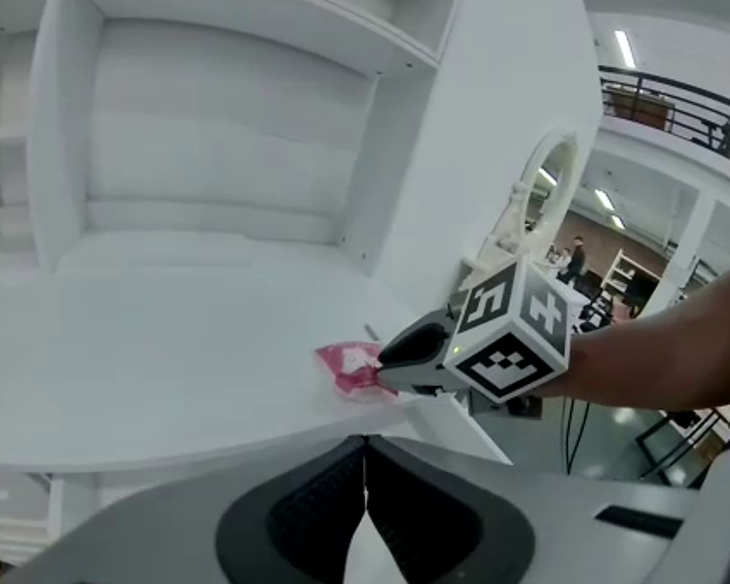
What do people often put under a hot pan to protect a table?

A trivet

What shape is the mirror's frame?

The mirror's frame is oval.

Tell me how far into the scene the pink packet at [348, 364] sits, measured from the camera. [inches] No need to be exact.

Looks like 12 inches.

Could you tell me how far apart the pink packet at [348, 364] and the point at [191, 155] really are? [inches] No need to be exact.

Estimated: 24 inches.

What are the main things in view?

A white desk with shelves, a pink packet, two grippers, a cube with black-and-white markers, an arm, a mirror and a railing are in view.

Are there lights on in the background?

Yes, there are lights on in the background.

